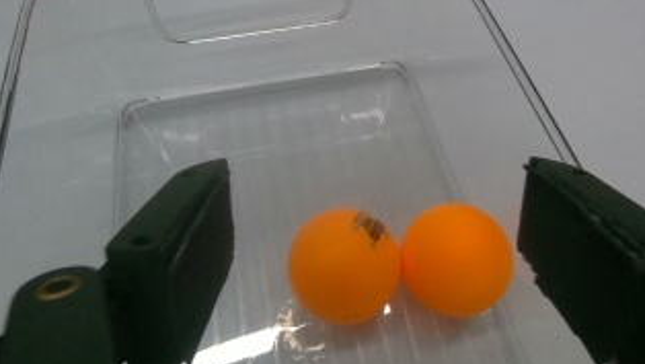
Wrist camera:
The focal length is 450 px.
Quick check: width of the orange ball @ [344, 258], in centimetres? Approximately 3.8 cm.
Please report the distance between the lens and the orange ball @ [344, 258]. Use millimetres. Its depth is about 144 mm.
